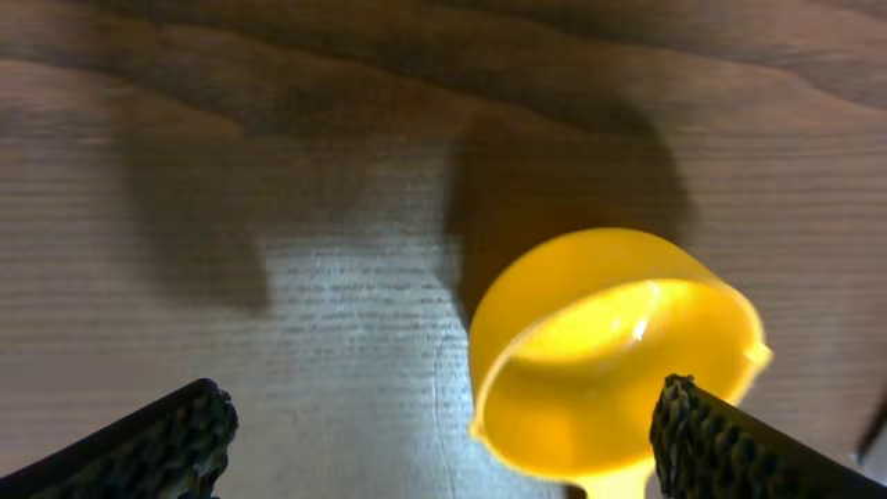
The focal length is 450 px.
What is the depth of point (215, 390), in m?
0.090
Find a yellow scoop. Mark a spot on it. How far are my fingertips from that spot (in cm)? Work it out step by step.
Where the fingertips would meet: pixel (442, 409), depth ≈ 9.5 cm
Yellow scoop: pixel (607, 313), depth ≈ 12.5 cm
Forward = object depth - fingertip depth = 12.5 - 9.5 = 3.0 cm
Right of the fingertips ≈ 4.6 cm
Down from the fingertips ≈ -1.6 cm
Total distance = √(forward² + right² + down²) = √(3.0² + 4.6² + (-1.6)²) = 5.7 cm
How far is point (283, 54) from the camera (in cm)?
9.4
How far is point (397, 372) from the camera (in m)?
0.127
